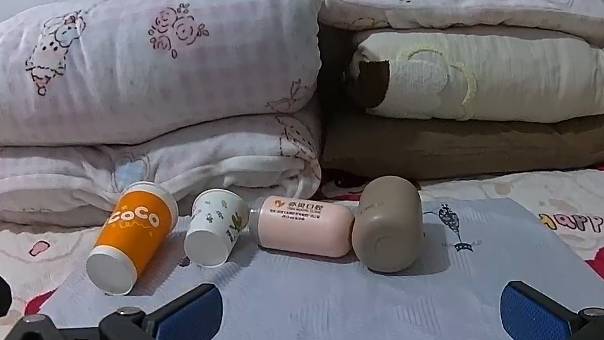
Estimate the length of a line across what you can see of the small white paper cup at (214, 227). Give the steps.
Physical size: about 6.0 cm
Opposite edges: (189, 222), (241, 234)
Size in the image = sqrt((241 - 189)^2 + (234 - 222)^2) = 53 px
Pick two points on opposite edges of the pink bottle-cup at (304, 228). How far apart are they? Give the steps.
Physical size: about 5.9 cm
Opposite edges: (301, 254), (308, 200)
Size in the image = sqrt((308 - 301)^2 + (254 - 200)^2) = 54 px
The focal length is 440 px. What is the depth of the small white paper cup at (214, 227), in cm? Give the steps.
Depth = focal length * physical size / size in the image = 440 * 6.0 / 53 = 49.8 cm
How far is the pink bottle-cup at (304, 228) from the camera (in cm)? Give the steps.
Depth = focal length * physical size / size in the image = 440 * 5.9 / 54 = 48.1 cm
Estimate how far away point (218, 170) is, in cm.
56.4
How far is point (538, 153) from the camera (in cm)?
71.3
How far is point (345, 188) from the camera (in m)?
0.712
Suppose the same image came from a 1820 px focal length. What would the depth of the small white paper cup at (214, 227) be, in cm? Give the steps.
Depth = focal length * physical size / size in the image = 1820 * 6.0 / 53 = 206.0 cm
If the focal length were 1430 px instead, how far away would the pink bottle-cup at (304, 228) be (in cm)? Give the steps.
Depth = focal length * physical size / size in the image = 1430 * 5.9 / 54 = 156.2 cm
